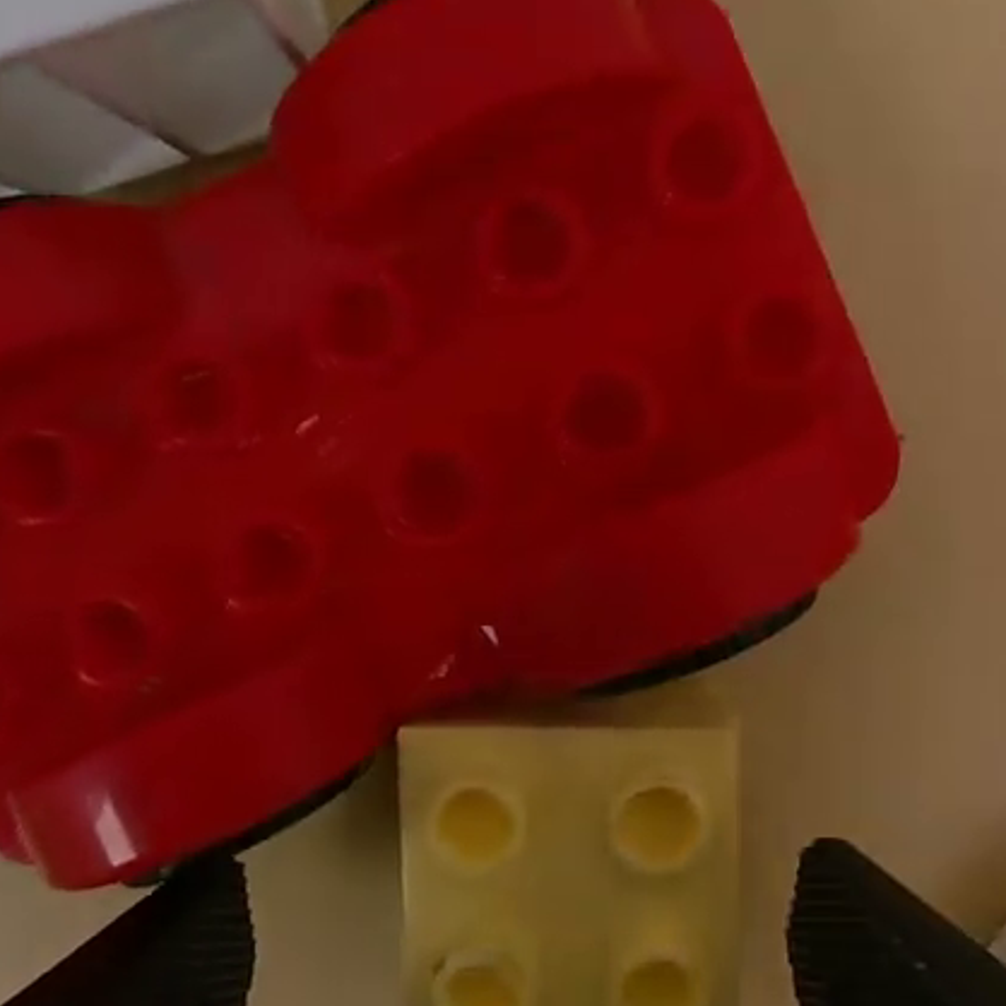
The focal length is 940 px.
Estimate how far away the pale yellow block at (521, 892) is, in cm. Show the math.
Physical span ≈ 3.1 cm
Edges: (404, 895), (736, 889)
Span in the image = sqrt((736 - 404)^2 + (895 - 889)^2) = 332 px
Distance = focal length * physical span / span in the image = 940 * 3.1 / 332 = 8.8 cm
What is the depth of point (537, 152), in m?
0.081
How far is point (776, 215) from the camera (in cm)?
8.2
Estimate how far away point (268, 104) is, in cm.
9.1
